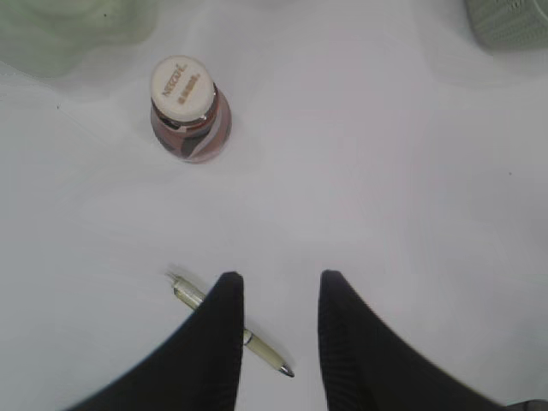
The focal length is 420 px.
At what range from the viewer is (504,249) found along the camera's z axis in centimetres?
41.6

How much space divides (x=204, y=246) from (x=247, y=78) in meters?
0.155

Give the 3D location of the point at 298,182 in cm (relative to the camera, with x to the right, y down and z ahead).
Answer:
(2.2, -0.8, 38.5)

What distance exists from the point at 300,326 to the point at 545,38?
1.039ft

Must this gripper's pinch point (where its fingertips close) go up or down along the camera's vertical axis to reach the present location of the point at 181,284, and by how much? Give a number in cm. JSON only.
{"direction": "down", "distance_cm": 4.8}

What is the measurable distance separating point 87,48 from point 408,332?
38.3 cm

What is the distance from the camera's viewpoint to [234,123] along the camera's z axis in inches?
14.86

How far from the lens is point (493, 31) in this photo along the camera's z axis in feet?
1.236

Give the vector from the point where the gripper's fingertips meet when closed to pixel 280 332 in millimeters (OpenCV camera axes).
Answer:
(3, 96, 263)

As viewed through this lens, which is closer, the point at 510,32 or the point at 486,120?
the point at 510,32

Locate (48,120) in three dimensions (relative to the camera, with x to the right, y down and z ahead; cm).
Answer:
(-18.9, -5.9, 35.5)

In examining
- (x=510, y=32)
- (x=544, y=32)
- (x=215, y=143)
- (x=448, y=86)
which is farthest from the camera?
(x=448, y=86)

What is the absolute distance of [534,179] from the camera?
0.420m

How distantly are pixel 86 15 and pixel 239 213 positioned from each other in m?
0.211

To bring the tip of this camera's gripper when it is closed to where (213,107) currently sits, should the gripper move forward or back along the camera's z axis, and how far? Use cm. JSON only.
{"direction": "forward", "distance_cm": 11.2}

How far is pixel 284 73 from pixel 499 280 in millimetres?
288

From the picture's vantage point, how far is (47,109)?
354 millimetres

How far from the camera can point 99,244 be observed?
14.20 inches

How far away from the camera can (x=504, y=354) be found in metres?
0.417

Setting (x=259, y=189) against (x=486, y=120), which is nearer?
(x=259, y=189)

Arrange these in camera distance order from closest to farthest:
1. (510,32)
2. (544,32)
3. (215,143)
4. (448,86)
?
1. (215,143)
2. (544,32)
3. (510,32)
4. (448,86)

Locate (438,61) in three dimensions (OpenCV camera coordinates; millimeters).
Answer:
(157, -124, 405)

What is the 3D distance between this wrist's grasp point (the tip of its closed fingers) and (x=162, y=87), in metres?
0.135

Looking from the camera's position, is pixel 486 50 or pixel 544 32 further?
pixel 486 50

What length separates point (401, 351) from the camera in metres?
0.079

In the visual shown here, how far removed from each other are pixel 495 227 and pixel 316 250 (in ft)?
0.590

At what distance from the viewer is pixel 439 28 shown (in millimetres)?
405
